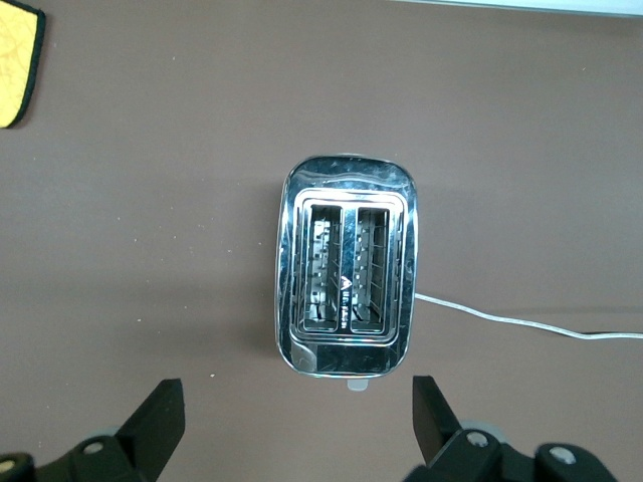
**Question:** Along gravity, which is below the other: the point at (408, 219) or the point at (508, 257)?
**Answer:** The point at (508, 257)

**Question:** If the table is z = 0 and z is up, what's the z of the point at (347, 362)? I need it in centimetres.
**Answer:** About 17.1 centimeters

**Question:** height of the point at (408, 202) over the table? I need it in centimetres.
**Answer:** About 17.9 centimeters

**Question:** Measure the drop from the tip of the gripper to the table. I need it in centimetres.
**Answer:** About 44.2 centimeters

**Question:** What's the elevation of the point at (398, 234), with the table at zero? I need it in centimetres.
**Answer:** About 17.2 centimeters

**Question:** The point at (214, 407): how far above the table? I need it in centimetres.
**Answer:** About 0.0 centimeters

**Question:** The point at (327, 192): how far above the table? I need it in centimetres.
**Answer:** About 18.1 centimeters

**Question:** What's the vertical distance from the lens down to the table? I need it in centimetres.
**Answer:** About 60.5 centimeters

